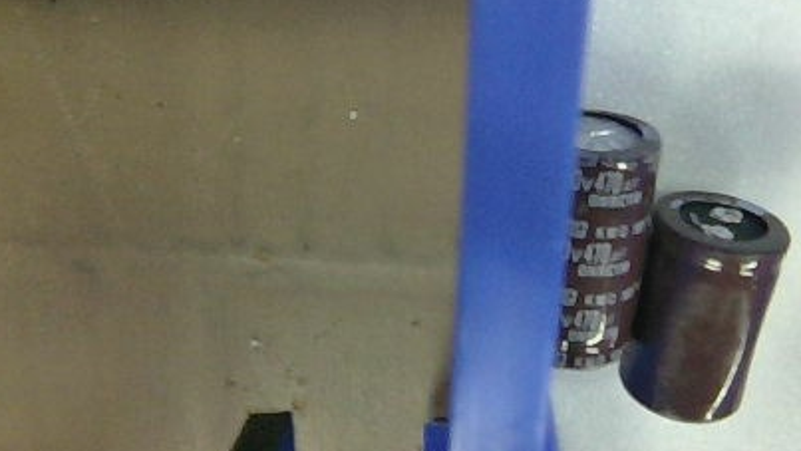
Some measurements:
The cylinder at (702, 306) is approximately 3 cm in width.
Measured along its longest side, the cylinder at (702, 306) is about 6 cm.
The cylinder at (702, 306) sits 22 cm from the camera.
